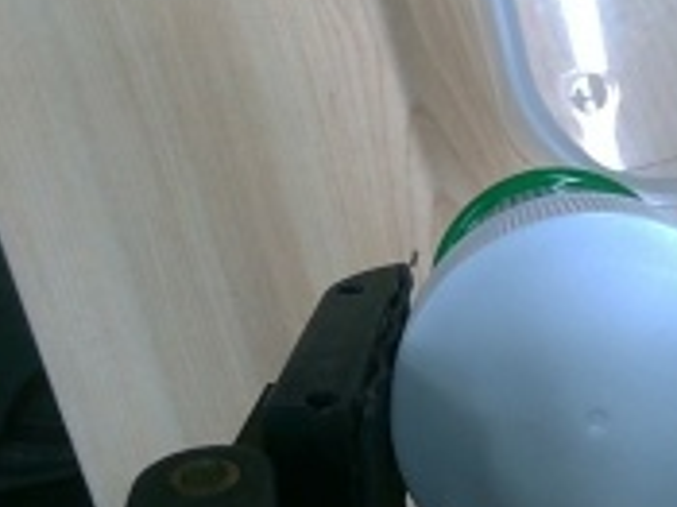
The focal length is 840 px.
Now determine: point (160,149) or point (632,497), which is farther from the camera?
A. point (160,149) B. point (632,497)

A.

Of the two, point (195,168) and point (334,497), which is closest to the camera?
A. point (195,168) B. point (334,497)

B.

Depth of point (574,388) from the viewer?
A. 0.154 metres B. 0.039 metres C. 0.019 metres D. 0.077 metres

D.

Depth to point (632,44), please.
A. 0.169 metres B. 0.250 metres C. 0.371 metres

B.

